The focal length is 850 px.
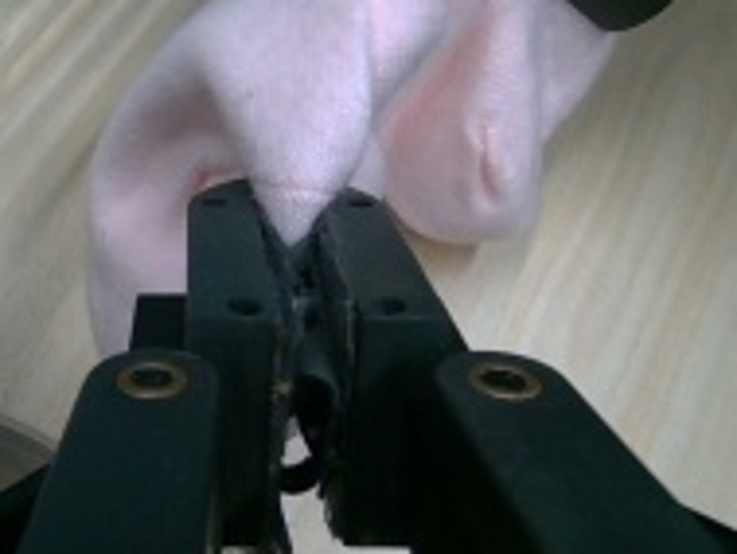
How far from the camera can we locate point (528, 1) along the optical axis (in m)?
0.172

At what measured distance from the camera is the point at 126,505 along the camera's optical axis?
0.058 m

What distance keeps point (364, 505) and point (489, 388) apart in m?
0.018

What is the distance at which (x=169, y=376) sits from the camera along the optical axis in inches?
2.82

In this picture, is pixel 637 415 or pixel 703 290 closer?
pixel 637 415

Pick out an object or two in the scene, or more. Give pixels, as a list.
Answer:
- sock [391, 40]

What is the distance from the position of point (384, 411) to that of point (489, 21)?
0.109m

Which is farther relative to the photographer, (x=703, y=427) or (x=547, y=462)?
(x=703, y=427)

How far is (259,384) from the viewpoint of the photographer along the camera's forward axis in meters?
0.080

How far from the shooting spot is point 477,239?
19.6cm

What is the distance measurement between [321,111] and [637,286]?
147mm

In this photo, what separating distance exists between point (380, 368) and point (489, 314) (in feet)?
0.432

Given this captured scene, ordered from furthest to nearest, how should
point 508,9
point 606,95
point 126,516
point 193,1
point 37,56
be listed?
point 606,95 > point 193,1 > point 37,56 > point 508,9 > point 126,516

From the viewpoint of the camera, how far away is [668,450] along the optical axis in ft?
0.695

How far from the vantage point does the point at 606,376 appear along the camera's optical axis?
214 millimetres

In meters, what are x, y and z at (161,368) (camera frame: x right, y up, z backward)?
(-0.018, -0.008, -0.072)

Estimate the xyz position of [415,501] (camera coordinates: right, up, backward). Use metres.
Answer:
(0.004, -0.021, -0.083)

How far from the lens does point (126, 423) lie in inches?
2.59
